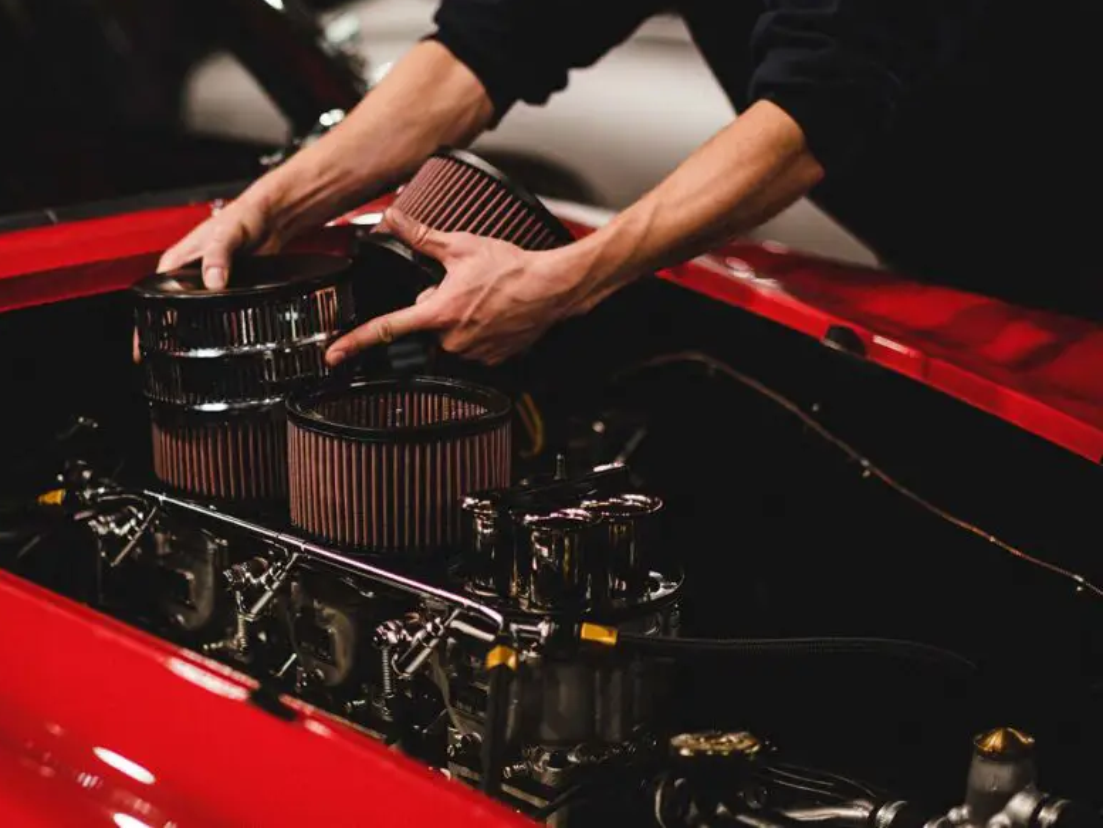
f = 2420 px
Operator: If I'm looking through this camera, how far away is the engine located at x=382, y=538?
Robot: 1.99 metres
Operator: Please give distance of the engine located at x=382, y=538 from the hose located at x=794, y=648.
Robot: 0.35 metres
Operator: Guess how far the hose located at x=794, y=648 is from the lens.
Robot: 1.84 metres
